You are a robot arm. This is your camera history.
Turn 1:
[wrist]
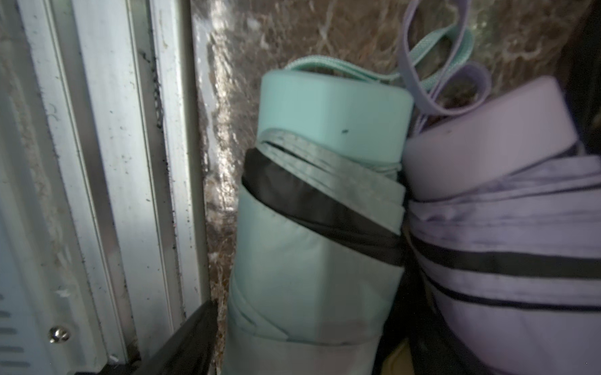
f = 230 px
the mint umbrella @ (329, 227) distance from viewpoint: 3 inches
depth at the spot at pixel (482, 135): 3 inches
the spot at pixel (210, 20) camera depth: 3 inches
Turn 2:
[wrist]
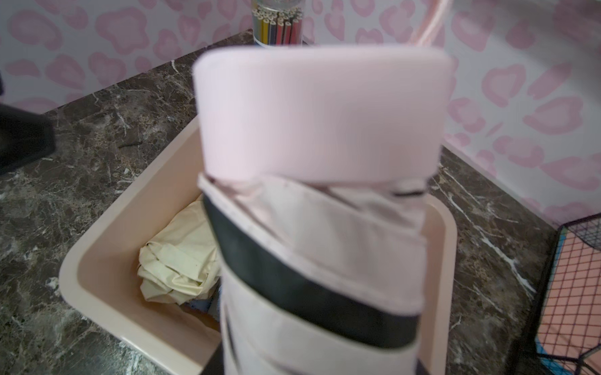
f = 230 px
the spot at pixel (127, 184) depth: 14 inches
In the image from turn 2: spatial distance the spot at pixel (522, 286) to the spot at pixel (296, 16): 20 inches
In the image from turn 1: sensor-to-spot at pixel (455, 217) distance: 3 inches
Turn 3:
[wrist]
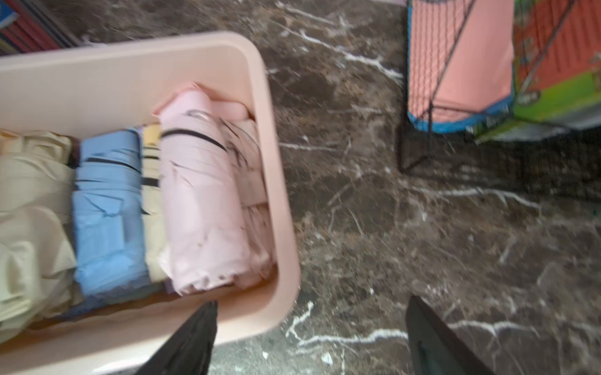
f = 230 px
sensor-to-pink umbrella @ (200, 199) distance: 6 inches
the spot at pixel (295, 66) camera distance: 14 inches
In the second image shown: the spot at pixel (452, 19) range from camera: 15 inches
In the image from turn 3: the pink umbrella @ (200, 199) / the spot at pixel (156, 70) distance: 5 inches
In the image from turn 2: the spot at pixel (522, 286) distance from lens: 14 inches
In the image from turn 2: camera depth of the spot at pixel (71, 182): 14 inches
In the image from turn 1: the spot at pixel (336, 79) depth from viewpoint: 3 inches
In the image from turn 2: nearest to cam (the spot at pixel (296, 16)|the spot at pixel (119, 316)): the spot at pixel (119, 316)
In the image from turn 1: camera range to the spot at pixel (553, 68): 4 inches
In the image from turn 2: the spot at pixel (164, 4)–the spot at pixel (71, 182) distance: 15 inches
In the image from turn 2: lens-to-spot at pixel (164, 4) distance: 18 inches
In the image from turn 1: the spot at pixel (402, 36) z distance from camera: 3 inches
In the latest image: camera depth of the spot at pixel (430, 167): 13 inches
